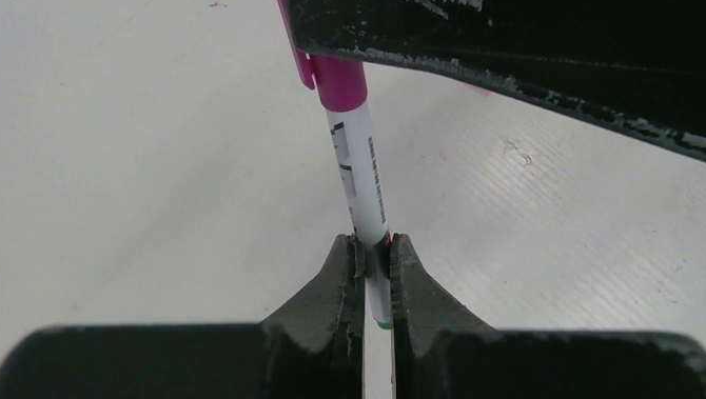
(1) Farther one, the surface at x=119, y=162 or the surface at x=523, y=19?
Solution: The surface at x=119, y=162
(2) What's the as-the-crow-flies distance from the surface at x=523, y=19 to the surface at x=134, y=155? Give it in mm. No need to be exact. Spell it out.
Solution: Two hundred eighty-eight millimetres
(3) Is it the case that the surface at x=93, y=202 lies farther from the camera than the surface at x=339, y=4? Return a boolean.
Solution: True
